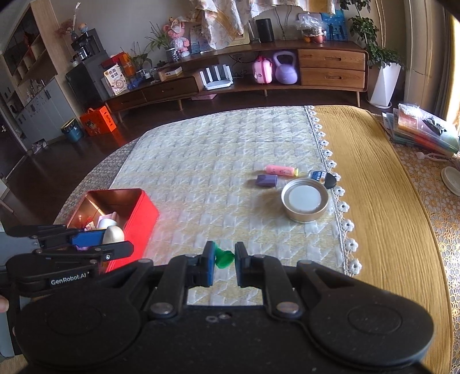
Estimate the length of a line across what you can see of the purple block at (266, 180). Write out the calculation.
Physical size: about 3.7 cm
Edges: (256, 180), (277, 181)
Apparent size = sqrt((277 - 256)^2 + (181 - 180)^2) = 21 px
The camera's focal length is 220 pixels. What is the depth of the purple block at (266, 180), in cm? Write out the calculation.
Distance from the camera = focal length * physical size / apparent size = 220 * 3.7 / 21 = 38.8 cm
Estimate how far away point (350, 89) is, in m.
1.233
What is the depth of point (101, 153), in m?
1.791
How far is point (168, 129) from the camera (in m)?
0.591
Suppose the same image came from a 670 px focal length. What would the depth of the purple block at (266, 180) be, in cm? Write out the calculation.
Distance from the camera = focal length * physical size / apparent size = 670 * 3.7 / 21 = 118.0 cm
